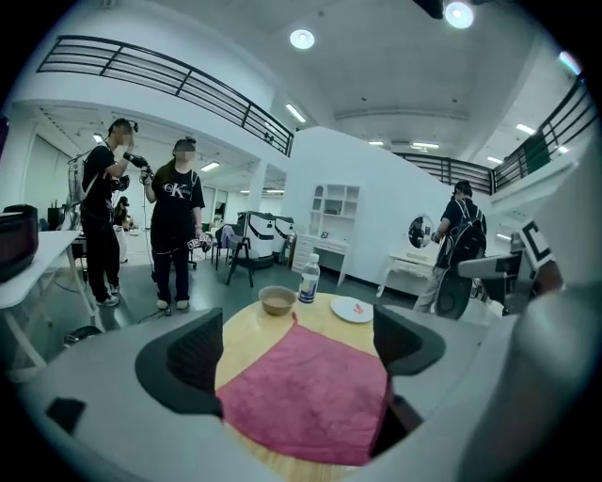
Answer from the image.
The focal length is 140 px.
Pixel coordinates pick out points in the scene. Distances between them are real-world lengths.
The point at (266, 157) lies at a distance from the point at (316, 287) of about 3.3 m.
The point at (396, 240) is at a depth of 2.2 m.
In camera coordinates, the point at (316, 287) has a depth of 0.5 m.
The depth of the point at (356, 182) is 2.5 m.
The additional distance from the camera to the point at (233, 177), beyond the point at (266, 157), is 1.4 m.
From the lens, the point at (268, 190) is about 4.7 m away.
The depth of the point at (346, 329) is 0.3 m.
